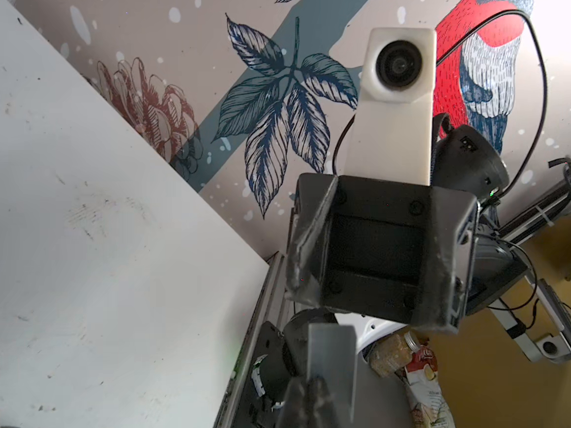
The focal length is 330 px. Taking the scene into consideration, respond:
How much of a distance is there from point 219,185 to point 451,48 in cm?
50.8

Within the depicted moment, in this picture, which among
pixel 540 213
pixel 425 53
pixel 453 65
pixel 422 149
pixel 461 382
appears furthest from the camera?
pixel 461 382

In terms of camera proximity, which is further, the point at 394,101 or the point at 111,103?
the point at 111,103

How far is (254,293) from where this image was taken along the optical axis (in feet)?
2.043

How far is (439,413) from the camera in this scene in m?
0.728

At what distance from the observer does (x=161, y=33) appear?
2.055 feet

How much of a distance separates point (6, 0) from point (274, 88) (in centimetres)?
48.3

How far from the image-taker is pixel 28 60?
1.803ft

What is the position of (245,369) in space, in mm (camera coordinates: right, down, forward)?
(-56, 207, 489)

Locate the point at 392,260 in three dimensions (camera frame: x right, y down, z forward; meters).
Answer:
(0.057, 0.023, 0.174)

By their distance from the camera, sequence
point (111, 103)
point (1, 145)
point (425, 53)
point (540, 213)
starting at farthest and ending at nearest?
point (111, 103) > point (540, 213) > point (1, 145) > point (425, 53)

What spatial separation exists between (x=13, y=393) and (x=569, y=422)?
50.14 inches

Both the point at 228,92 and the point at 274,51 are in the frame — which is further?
the point at 228,92

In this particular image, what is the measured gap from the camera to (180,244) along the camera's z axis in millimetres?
554

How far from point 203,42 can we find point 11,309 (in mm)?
487

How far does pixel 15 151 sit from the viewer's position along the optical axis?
43.5 cm

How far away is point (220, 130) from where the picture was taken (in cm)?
68.1

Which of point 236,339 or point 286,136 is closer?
point 236,339

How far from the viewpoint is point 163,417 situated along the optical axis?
0.374 meters

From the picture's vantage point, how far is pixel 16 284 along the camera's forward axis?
350 mm

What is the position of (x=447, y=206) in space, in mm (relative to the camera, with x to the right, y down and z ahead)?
(70, -3, 140)

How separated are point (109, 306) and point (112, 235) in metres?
0.101

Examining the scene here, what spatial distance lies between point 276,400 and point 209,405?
0.311 feet
